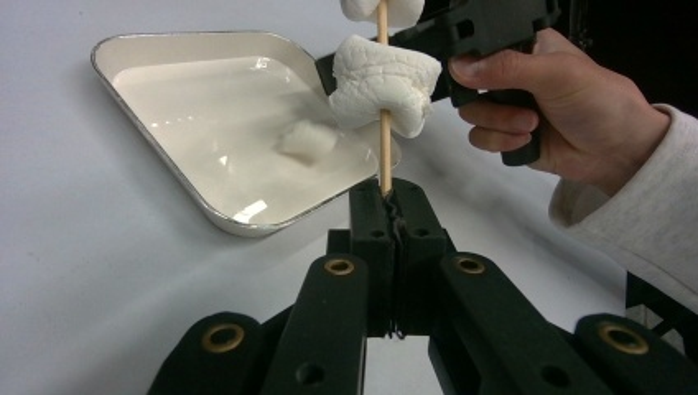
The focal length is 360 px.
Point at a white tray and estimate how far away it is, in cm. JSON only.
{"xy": [214, 91], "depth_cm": 23.5}
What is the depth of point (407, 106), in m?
0.124
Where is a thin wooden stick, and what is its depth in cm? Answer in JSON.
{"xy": [386, 114], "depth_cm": 13.0}
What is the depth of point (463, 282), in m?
0.067
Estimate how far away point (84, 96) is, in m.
0.189
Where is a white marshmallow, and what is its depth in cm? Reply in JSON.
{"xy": [386, 76], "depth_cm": 12.5}
